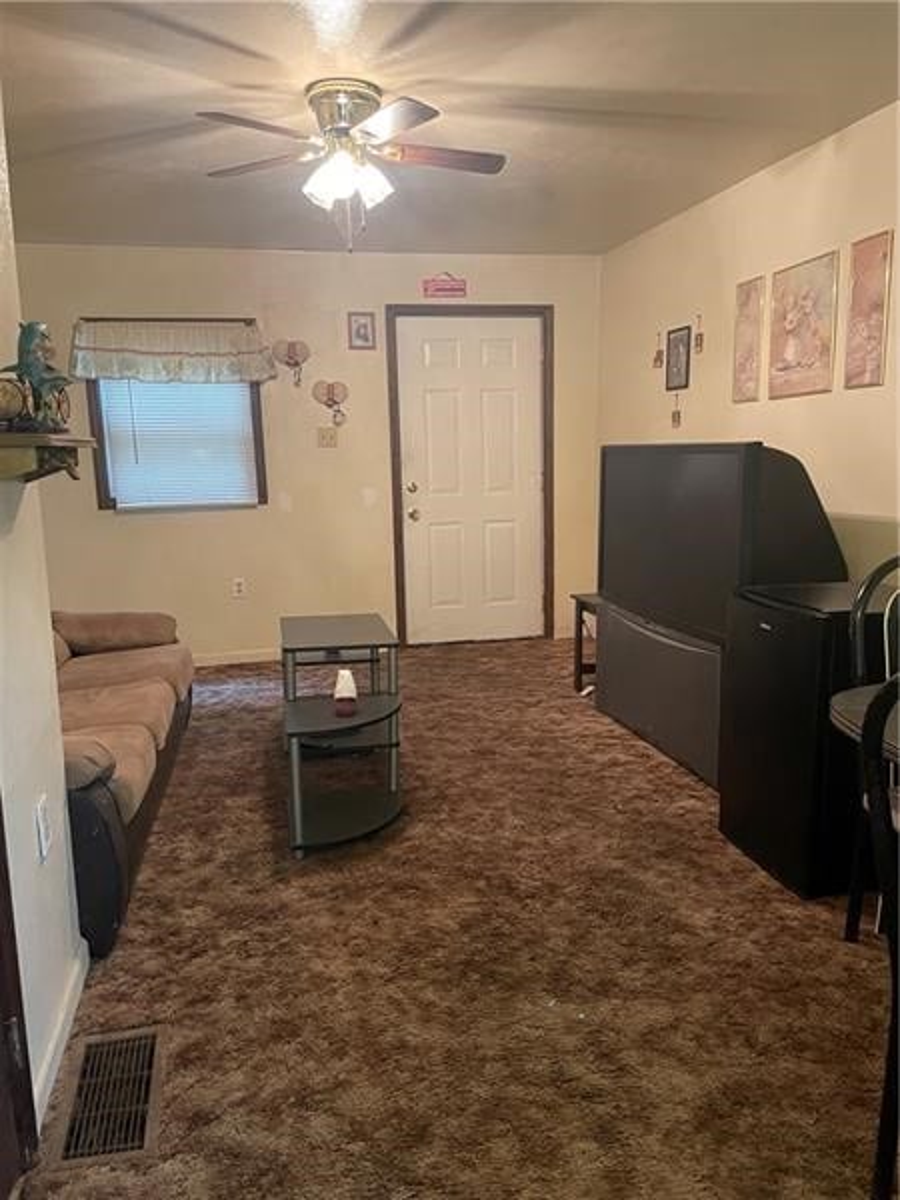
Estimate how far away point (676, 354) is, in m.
4.570
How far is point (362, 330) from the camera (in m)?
5.227
